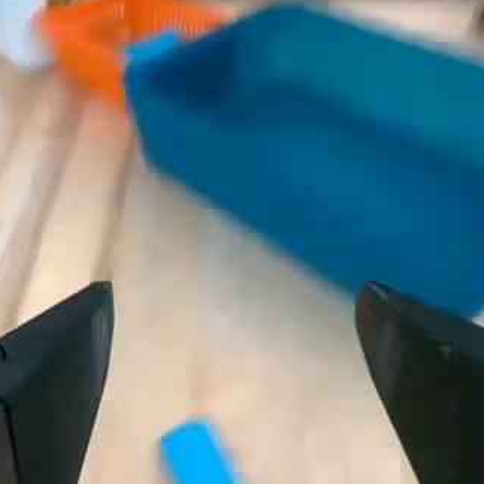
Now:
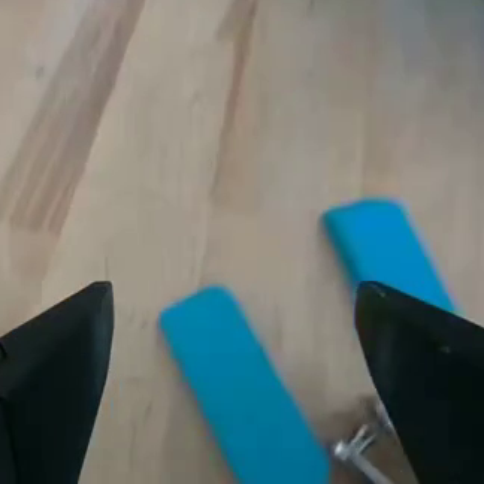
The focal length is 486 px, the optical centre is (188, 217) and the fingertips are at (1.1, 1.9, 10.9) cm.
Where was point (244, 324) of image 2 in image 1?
out of view
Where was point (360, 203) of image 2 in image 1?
[182, 426]
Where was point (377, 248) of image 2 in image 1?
[191, 462]
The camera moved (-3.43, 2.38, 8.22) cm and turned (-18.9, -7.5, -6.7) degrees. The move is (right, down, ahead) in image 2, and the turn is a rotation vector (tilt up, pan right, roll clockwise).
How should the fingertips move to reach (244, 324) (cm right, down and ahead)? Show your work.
In image 1: out of view, so can't triangulate
Depth ≈ 13.9 cm
Right of the camera = (x − centre x) × depth / focal length = (244 − 188) × 13.9 / 486 = 1.6 cm
Down from the camera = (y − centre y) × depth / focal length = (324 − 217) × 13.9 / 486 = 3.1 cm
From the fingertips = (right, down, depth) − fingertips = (1.6, 3.1, 13.9) − (1.1, 1.9, 10.9) = (0.5, 1.2, 3.0) cm
Between the fingers? no
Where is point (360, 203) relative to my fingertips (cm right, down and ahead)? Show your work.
In image 1: (182, 426)
Lens distortion: small
Without the rotation = (182, 426) rotated by (18.9, 7.5, 6.7) degrees = (231, 256)
Shift in x = 231 − 360 = -129 px
Pixels from centre = 231 − 188 = 43 px
Depth = (focal length × move right − pixels from centre × move ahead) / shift = (486 × (-3.43) − 43 × 8.22) / (-129) = (-1666.98 − 353.46) / (-129) = -2020.44 / (-129) = 15.7 cm
Right of the camera = (x − centre x) × depth / focal length = (360 − 188) × 15.7 / 486 = 5.6 cm
Down from the camera = (y − centre y) × depth / focal length = (203 − 217) × 15.7 / 486 = -0.5 cm
From the fingertips = (right, down, depth) − fingertips = (5.6, -0.5, 15.7) − (1.1, 1.9, 10.9) = (4.5, -2.4, 4.8) cm
Between the fingers? no
